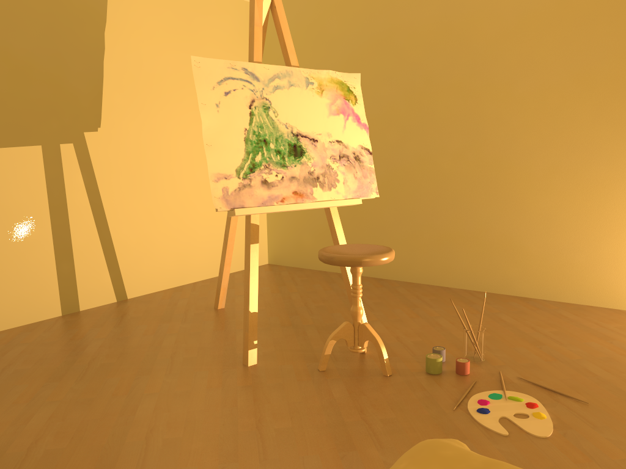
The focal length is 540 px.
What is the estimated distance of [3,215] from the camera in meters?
3.14

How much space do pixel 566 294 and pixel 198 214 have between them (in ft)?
8.99

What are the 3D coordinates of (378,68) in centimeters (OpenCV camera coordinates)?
(50, -126, 412)

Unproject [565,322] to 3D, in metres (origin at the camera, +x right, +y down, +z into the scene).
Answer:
(1.45, 0.51, 3.11)

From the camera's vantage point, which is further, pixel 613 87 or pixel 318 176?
pixel 613 87

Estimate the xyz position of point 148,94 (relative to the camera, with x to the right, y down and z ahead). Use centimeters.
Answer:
(-117, -100, 388)

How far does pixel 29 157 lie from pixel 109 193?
57 cm

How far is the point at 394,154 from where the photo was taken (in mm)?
4137

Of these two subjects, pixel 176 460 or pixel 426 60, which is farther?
pixel 426 60

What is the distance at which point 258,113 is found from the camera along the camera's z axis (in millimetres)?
2659

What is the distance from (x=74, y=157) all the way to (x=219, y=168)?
1479 mm

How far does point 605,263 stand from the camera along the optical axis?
3.36 metres

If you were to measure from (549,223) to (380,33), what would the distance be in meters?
1.86

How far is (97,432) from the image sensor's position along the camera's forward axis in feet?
6.42

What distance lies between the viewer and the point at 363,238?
4.39m

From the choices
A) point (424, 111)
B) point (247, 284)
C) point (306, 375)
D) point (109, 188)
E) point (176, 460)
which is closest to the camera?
point (176, 460)

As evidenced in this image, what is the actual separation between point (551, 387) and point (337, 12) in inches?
127

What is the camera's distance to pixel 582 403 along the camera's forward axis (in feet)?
6.89

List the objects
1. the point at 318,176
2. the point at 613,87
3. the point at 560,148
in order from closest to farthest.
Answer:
the point at 318,176 < the point at 613,87 < the point at 560,148

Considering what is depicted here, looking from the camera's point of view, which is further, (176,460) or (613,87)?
(613,87)

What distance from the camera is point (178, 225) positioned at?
4.18 metres

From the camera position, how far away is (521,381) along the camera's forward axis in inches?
91.3

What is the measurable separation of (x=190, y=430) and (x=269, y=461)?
372 millimetres
